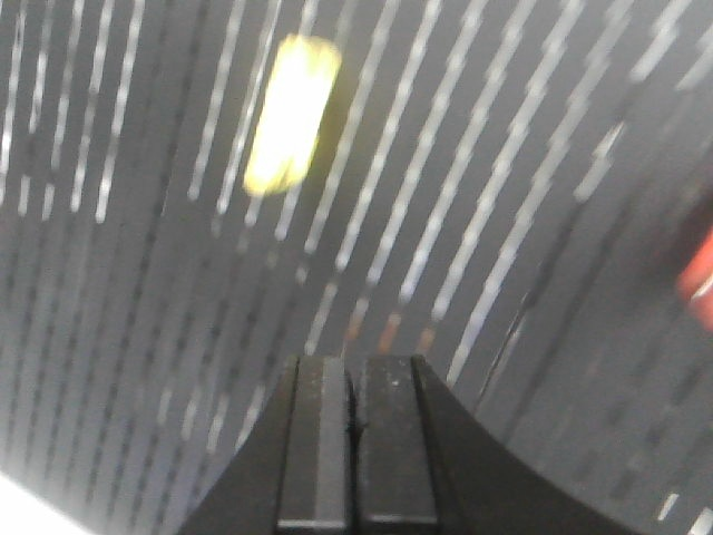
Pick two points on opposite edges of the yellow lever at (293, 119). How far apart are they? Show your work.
Physical span ~ 2.3 cm
Endpoints: (262, 110), (319, 127)
Apparent span = sqrt((319 - 262)**2 + (127 - 110)**2) = 59 px
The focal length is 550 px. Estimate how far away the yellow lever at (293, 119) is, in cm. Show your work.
Distance = focal length * physical span / apparent span = 550 * 2.3 / 59 = 21.4 cm
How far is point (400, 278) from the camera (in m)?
0.243
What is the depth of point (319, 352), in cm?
26.6
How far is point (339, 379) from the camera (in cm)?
9.9
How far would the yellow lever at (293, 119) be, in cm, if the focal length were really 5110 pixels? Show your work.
Distance = focal length * physical span / apparent span = 5110 * 2.3 / 59 = 199.2 cm
